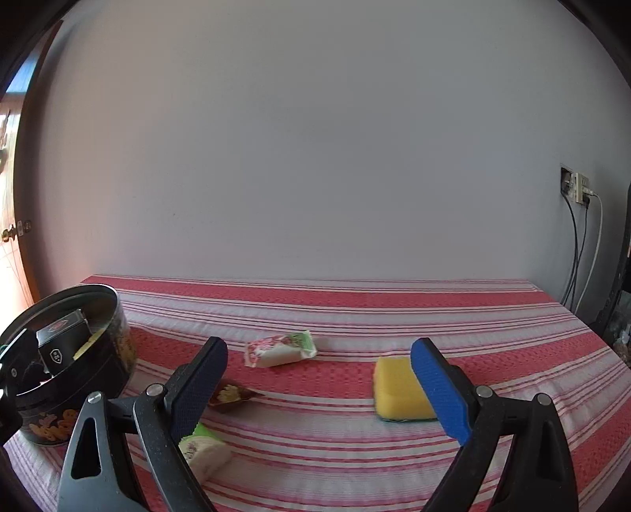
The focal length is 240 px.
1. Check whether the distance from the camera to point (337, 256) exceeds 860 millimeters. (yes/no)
No.
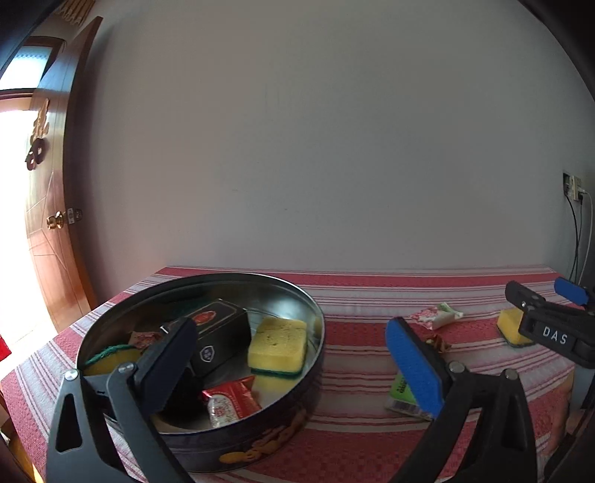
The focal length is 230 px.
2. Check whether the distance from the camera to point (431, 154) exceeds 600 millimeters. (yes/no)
No.
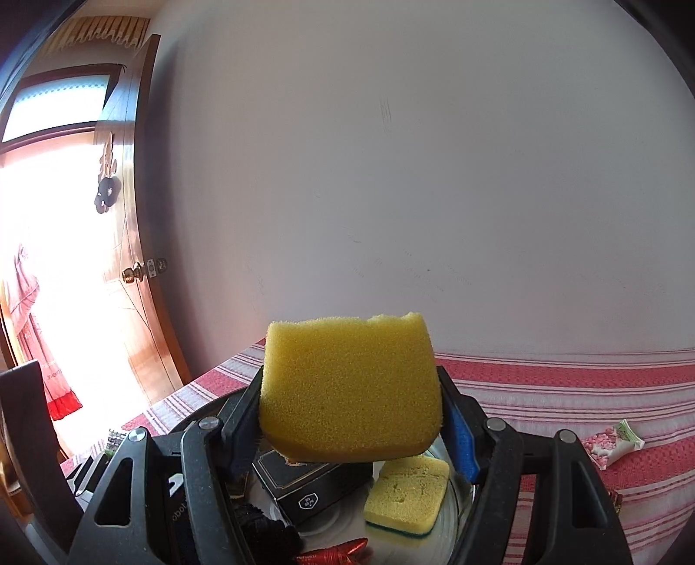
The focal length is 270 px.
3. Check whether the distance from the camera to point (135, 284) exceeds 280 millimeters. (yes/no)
Yes.
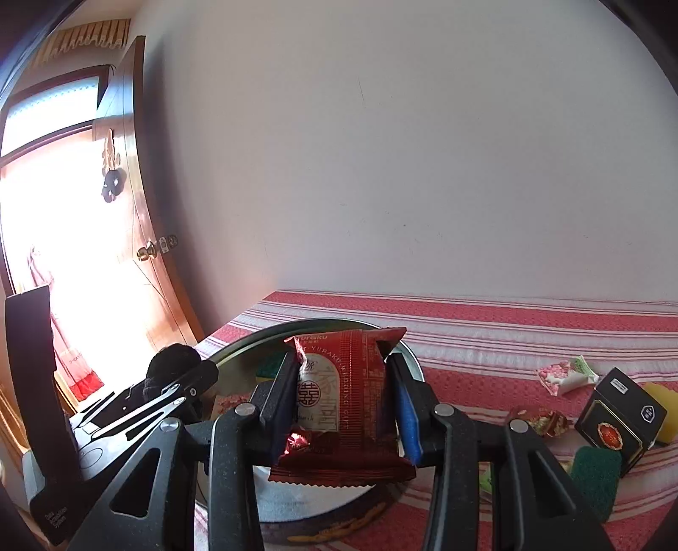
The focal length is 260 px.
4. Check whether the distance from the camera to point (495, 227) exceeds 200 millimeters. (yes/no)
Yes.
